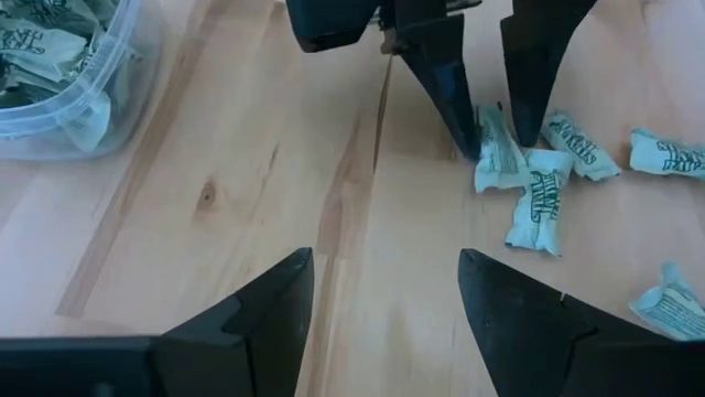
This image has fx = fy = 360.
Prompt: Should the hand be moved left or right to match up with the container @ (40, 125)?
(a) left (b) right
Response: a

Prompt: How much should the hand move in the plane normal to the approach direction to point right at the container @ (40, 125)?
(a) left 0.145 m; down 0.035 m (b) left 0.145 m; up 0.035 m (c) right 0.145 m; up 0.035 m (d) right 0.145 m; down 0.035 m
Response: b

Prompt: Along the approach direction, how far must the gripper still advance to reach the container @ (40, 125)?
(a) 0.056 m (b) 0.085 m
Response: a

